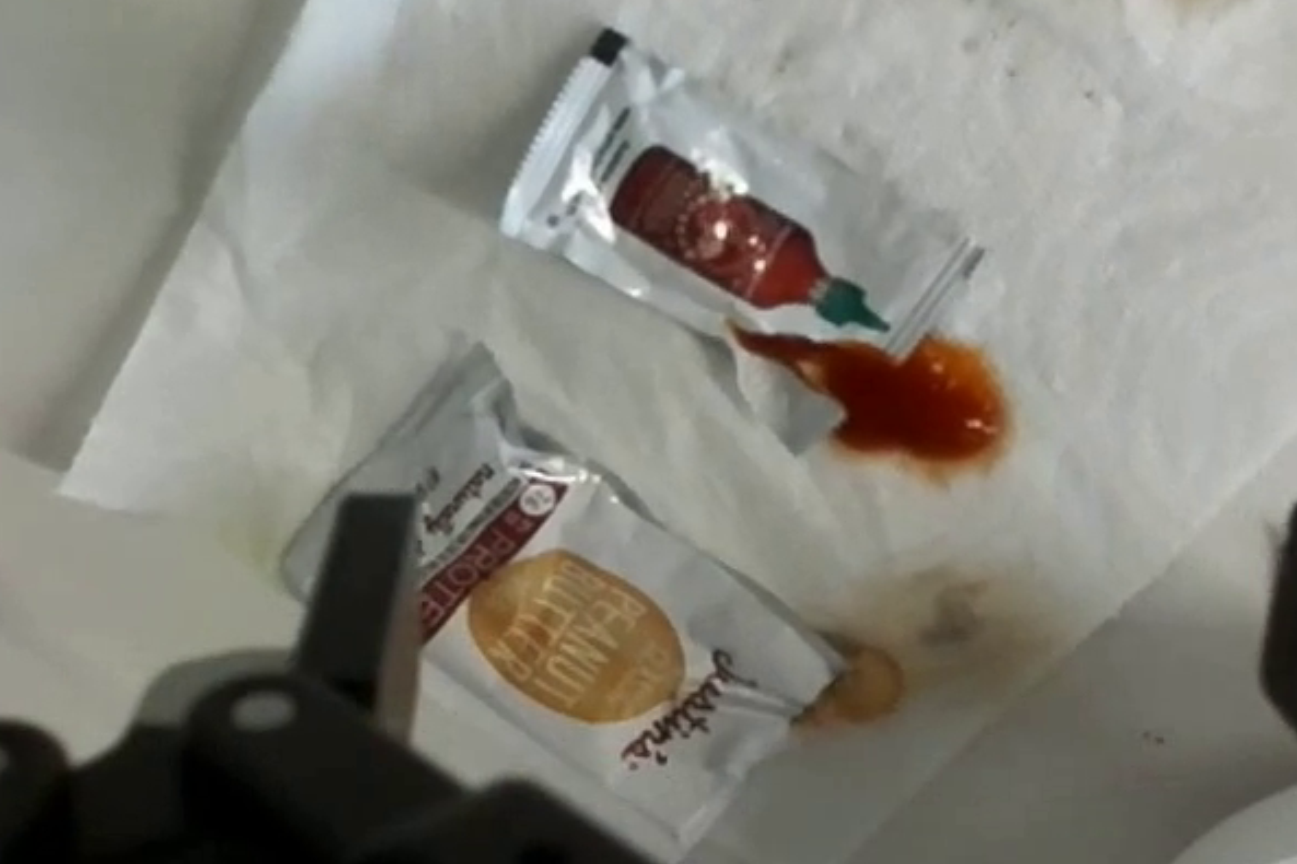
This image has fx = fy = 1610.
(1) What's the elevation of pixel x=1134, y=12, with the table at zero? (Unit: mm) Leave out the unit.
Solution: 0
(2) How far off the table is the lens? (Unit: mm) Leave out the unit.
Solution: 258
